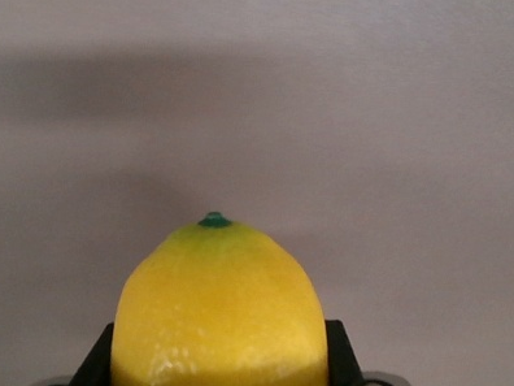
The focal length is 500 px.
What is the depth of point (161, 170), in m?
0.212
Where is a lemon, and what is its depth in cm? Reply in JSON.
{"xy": [218, 360], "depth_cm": 11.3}
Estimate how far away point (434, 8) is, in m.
0.199
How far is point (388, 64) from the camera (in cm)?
20.4
